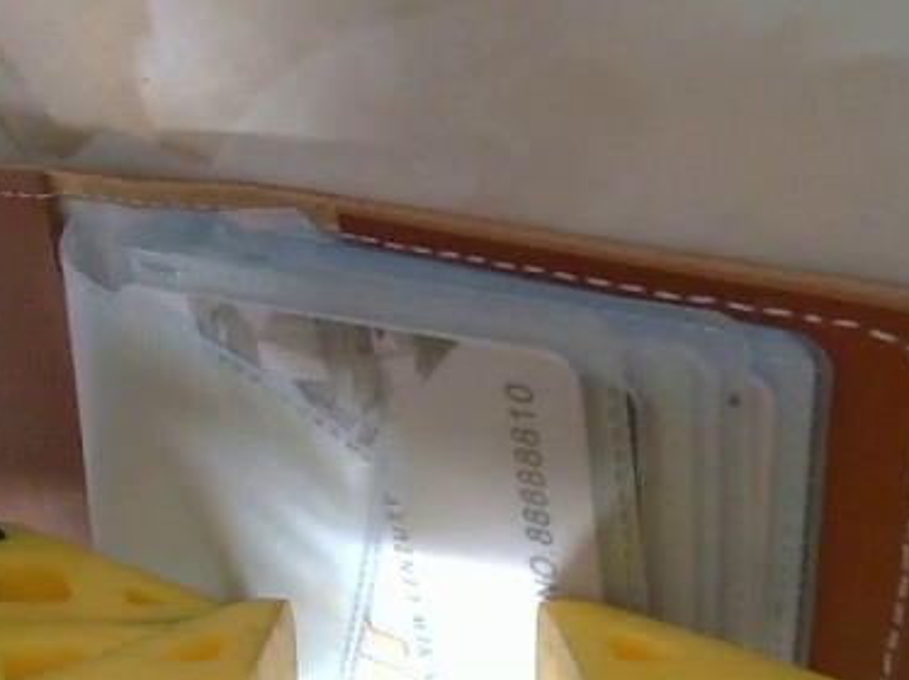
In the end effector's own frame, reaching the white rectangular credit card near (463,469) takes a move of 0.2 inches right, 0.7 inches up and 0.2 inches forward.
